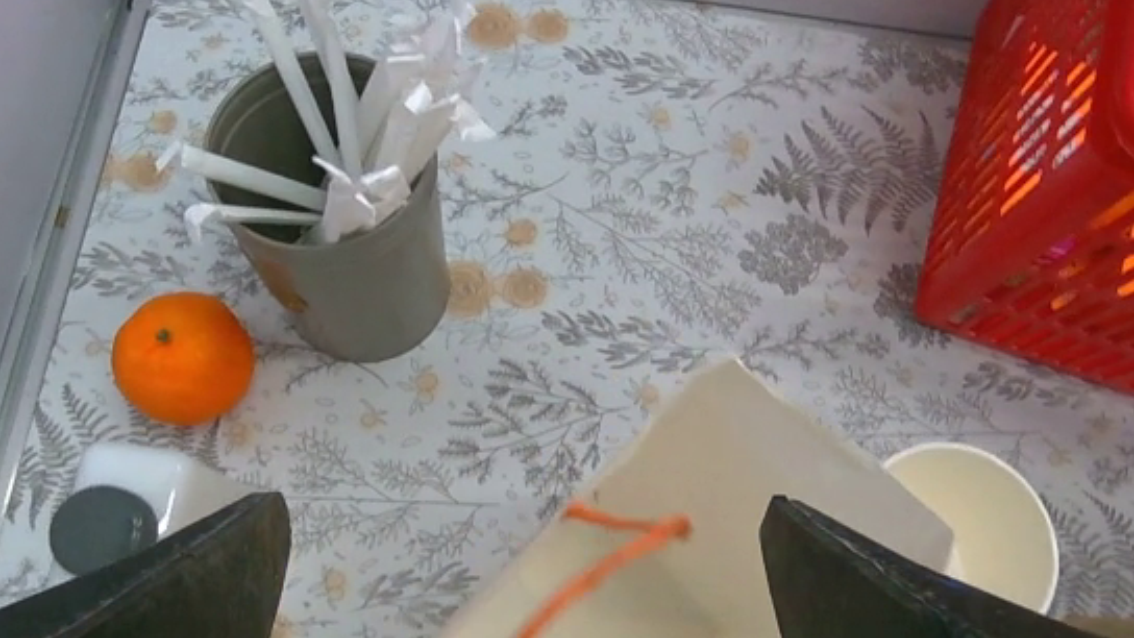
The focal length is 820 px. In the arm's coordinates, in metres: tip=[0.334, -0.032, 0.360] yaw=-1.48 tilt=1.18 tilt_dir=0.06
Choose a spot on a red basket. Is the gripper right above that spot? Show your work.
Red basket: at (1076, 219)
Where the gripper would land: (482, 619)
Offset right in the image ≈ 0.260 m
Offset up in the image ≈ 0.170 m
Image right, in the arm's axes = (cos(yaw), sin(yaw)) = (cos(-1.48), sin(-1.48)) = (0.091, -0.996)
Image up, in the arm's axes = (-sin(yaw), cos(yaw)) = (0.996, 0.091)
Move = offset right × image right + offset up × image up = 0.260 × (0.091, -0.996) + 0.170 × (0.996, 0.091) = (0.193, -0.243) m
Target = tip + move = (0.334, -0.032) + (0.193, -0.243) = (0.527, -0.275) m
Length of the move = √(0.193² + (-0.243)²) = 0.310 m
Lined up (within 0.02 m)? 0.310 ≥ 0.02, so no
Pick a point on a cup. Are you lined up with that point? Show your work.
Cup: at (363, 295)
Where the gripper would land: (482, 619)
Offset right in the image ≈ -0.067 m
Offset up in the image ≈ 0.154 m
Image right, in the arm's axes = (cos(yaw), sin(yaw)) = (cos(-1.48), sin(-1.48)) = (0.091, -0.996)
Image up, in the arm's axes = (-sin(yaw), cos(yaw)) = (0.996, 0.091)
Move = offset right × image right + offset up × image up = -0.067 × (0.091, -0.996) + 0.154 × (0.996, 0.091) = (0.147, 0.081) m
Target = tip + move = (0.334, -0.032) + (0.147, 0.081) = (0.481, 0.049) m
Length of the move = √(0.147² + 0.081²) = 0.168 m
Lined up (within 0.02 m)? 0.168 ≥ 0.02, so no
